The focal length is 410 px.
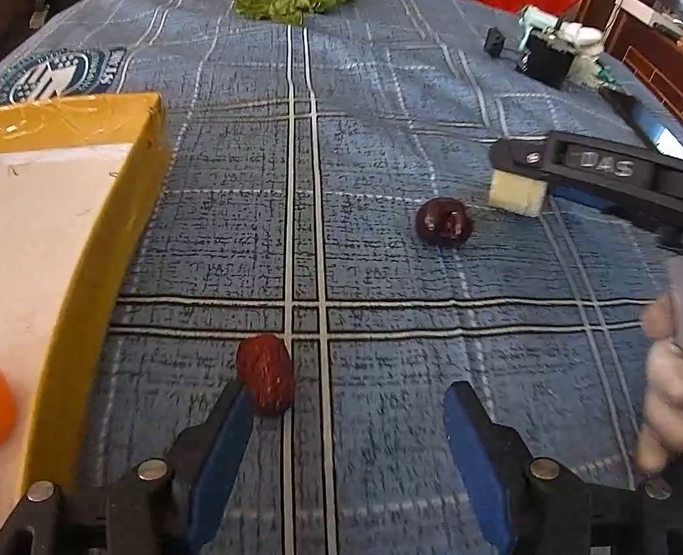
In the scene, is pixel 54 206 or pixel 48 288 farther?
pixel 54 206

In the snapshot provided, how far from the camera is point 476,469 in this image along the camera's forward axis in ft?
0.263

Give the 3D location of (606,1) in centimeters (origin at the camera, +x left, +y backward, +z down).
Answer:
(-101.8, -103.8, -107.9)

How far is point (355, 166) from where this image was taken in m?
0.231

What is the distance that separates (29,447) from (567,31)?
21.23 inches

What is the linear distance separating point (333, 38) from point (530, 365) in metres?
0.298

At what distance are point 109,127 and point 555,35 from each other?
1.404 feet

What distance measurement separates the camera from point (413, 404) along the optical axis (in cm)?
15.0

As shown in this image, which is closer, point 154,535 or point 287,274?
point 154,535

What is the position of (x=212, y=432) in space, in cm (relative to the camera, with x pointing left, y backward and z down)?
(3.0, -8.4, 3.5)

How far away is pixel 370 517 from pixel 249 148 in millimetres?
199

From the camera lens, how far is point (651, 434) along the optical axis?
12.9 cm

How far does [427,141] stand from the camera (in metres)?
0.254

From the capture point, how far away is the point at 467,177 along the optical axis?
9.36 inches

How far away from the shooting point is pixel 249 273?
176 mm

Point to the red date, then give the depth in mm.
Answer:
(266, 372), 135 mm

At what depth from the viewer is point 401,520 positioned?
122 millimetres

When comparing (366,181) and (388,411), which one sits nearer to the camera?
(388,411)
